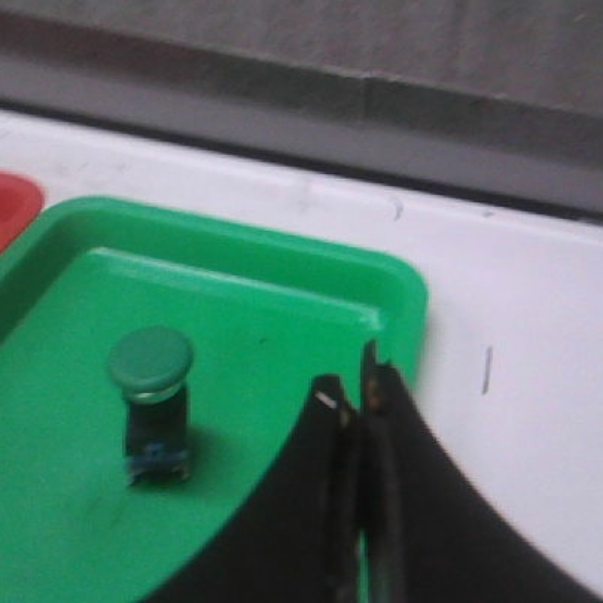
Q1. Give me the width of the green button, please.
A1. 3.7 centimetres

